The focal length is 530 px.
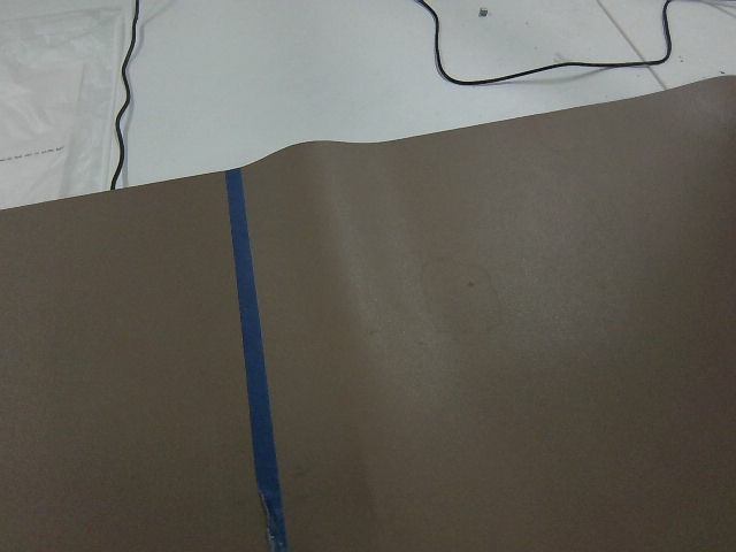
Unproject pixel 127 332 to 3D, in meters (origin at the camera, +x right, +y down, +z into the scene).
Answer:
(-0.128, 0.028, 0.284)

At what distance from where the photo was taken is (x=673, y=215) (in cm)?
31.3

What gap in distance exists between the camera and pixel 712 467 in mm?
240

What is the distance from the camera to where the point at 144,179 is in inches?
19.02

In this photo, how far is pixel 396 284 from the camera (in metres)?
0.29

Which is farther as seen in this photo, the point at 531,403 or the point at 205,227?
the point at 205,227

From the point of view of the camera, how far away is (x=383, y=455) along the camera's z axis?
0.25 meters

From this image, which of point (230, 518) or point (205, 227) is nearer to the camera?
point (230, 518)

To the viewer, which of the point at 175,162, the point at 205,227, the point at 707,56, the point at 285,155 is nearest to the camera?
the point at 205,227

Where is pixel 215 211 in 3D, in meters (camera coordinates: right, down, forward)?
(-0.093, -0.041, 0.324)

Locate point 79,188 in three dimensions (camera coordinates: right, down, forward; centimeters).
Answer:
(-25.8, -8.2, 47.8)

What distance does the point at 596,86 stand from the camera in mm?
537

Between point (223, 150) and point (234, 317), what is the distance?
264mm

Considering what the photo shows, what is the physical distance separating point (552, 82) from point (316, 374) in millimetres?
426

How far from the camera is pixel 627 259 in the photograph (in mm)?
299

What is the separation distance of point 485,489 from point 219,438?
0.410 feet

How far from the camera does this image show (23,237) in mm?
318

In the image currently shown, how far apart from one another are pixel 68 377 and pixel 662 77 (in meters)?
0.58

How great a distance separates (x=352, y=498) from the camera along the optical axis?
23.7cm

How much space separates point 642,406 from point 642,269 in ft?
0.26

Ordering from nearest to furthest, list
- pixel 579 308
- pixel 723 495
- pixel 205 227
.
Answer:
pixel 723 495 → pixel 579 308 → pixel 205 227

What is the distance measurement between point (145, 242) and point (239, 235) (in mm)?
55

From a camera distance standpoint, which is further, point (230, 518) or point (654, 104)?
point (654, 104)
